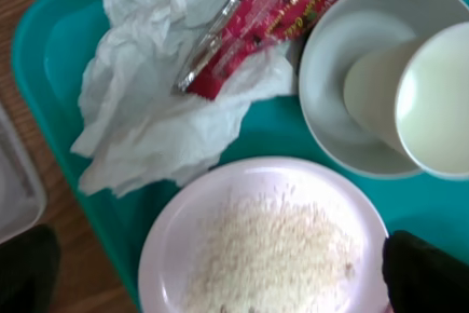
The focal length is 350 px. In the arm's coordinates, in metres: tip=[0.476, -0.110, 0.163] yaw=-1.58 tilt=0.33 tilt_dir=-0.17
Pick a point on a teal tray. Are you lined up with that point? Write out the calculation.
Teal tray: pixel (427, 205)
Spot straight below the gripper: (211, 143)
Offset right in the image ≈ 0.171 m
Offset up in the image ≈ -0.055 m
Image right, in the arm's axes = (cos(yaw), sin(yaw)) = (cos(-1.58), sin(-1.58)) = (-0.009, -1.000)
Image up, in the arm's axes = (-sin(yaw), cos(yaw)) = (1.000, -0.009)
Move = offset right × image right + offset up × image up = 0.171 × (-0.009, -1.000) + (-0.055) × (1.000, -0.009) = (-0.057, -0.171) m
Goal = tip + move = (0.476, -0.110) + (-0.057, -0.171) = (0.419, -0.281) m
Length of the move = √((-0.057)² + (-0.171)²) = 0.180 m
Lined up (within 0.02 m)? 0.180 ≥ 0.02, so no
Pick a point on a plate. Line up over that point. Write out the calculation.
Plate: pixel (292, 179)
Spot straight below the gripper: (211, 143)
Offset right in the image ≈ 0.058 m
Offset up in the image ≈ -0.029 m
Image right, in the arm's axes = (cos(yaw), sin(yaw)) = (cos(-1.58), sin(-1.58)) = (-0.009, -1.000)
Image up, in the arm's axes = (-sin(yaw), cos(yaw)) = (1.000, -0.009)
Move = offset right × image right + offset up × image up = 0.058 × (-0.009, -1.000) + (-0.029) × (1.000, -0.009) = (-0.030, -0.058) m
Goal = tip + move = (0.476, -0.110) + (-0.030, -0.058) = (0.446, -0.168) m
Length of the move = √((-0.030)² + (-0.058)²) = 0.065 m
Already lined up (within 0.02 m)? 0.065 ≥ 0.02, so no
